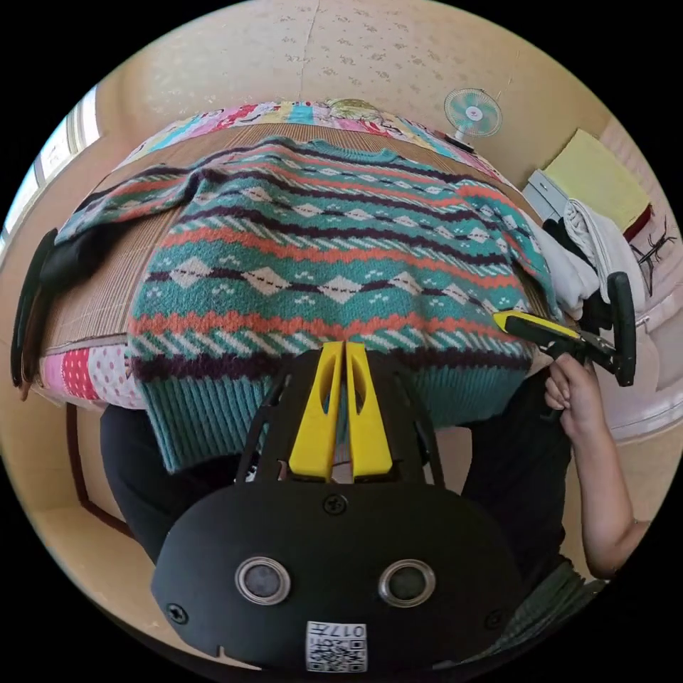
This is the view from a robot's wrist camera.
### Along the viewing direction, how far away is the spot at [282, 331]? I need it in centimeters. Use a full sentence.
Measured from the camera, the spot at [282, 331] is 20.8 cm away.

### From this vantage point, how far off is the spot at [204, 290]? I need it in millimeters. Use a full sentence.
In this image, the depth of the spot at [204, 290] is roughly 182 mm.

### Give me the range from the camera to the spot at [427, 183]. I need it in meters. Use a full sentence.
From the lens, the spot at [427, 183] is about 0.358 m away.

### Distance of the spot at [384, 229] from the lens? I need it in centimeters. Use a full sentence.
The camera sees the spot at [384, 229] at a depth of 28.6 cm.

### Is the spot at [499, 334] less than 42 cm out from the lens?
Yep.

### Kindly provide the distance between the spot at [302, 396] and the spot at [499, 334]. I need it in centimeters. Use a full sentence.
Taking depth into account, the spot at [302, 396] and the spot at [499, 334] are 33.1 cm apart.

